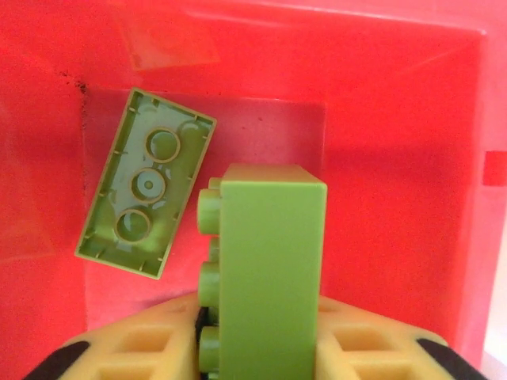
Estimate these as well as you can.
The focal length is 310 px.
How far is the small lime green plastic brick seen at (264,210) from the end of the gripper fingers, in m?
Estimated at 0.048 m.

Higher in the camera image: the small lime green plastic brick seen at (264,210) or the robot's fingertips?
In the camera image, the small lime green plastic brick seen at (264,210) appears higher than the robot's fingertips.

